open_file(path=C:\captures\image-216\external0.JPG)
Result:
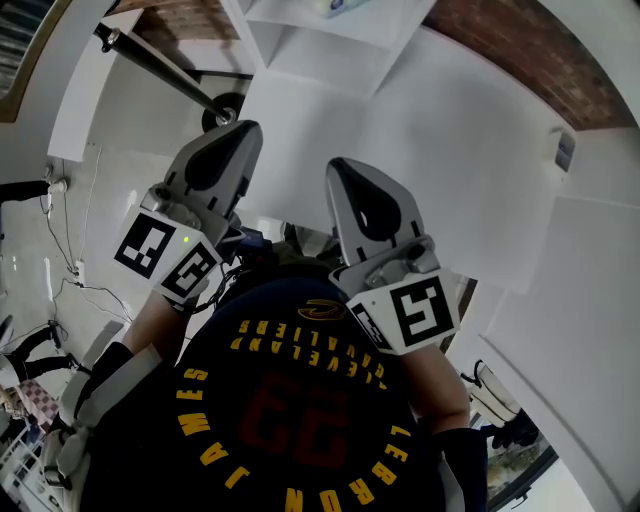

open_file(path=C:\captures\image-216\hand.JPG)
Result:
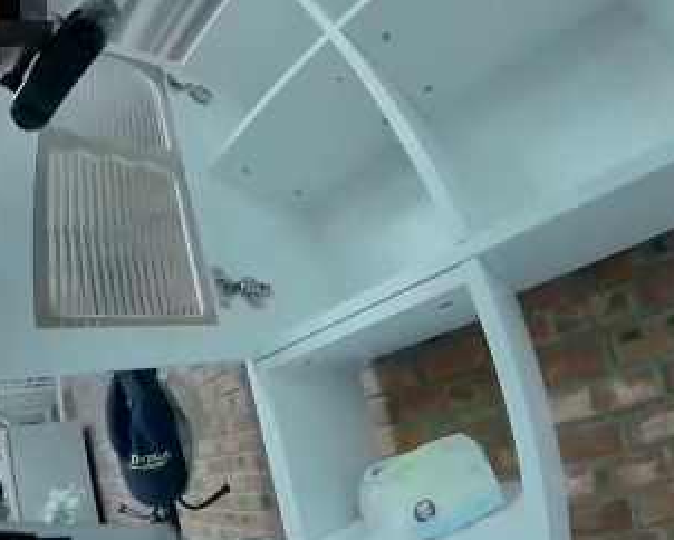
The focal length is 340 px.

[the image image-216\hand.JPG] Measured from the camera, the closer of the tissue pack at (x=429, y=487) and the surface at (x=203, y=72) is the tissue pack at (x=429, y=487).
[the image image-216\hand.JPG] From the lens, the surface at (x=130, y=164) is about 43 cm away.
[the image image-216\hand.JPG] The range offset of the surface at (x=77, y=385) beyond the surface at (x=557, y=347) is 146 cm.
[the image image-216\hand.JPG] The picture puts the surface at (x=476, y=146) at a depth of 54 cm.
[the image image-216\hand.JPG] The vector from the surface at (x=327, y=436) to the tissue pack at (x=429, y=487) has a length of 17 cm.
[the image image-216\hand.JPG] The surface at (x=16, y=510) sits 105 cm from the camera.
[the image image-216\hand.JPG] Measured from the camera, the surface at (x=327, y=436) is 44 cm away.
